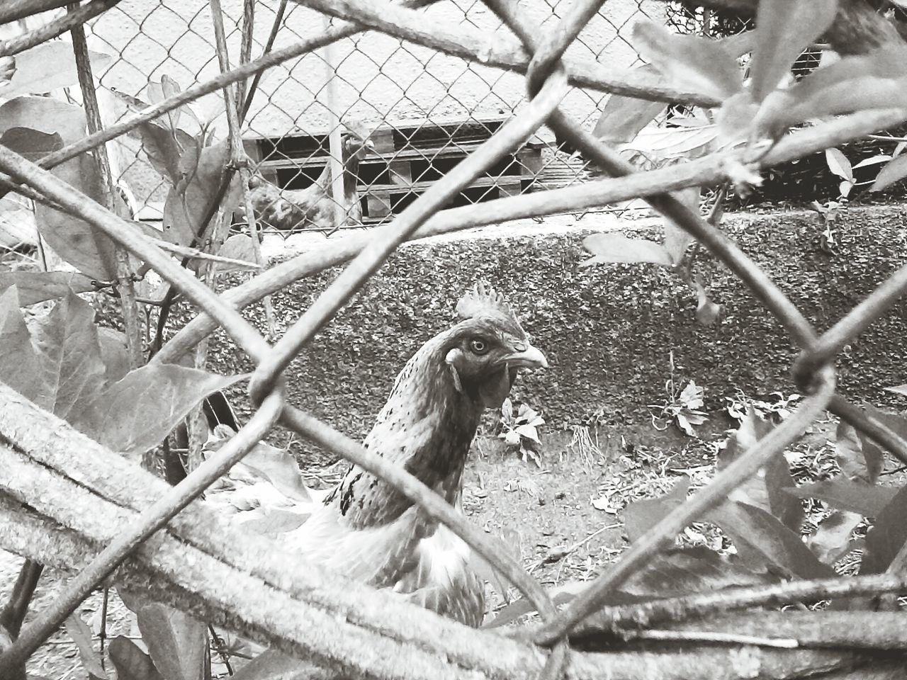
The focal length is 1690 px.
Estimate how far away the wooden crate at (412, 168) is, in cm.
135.8
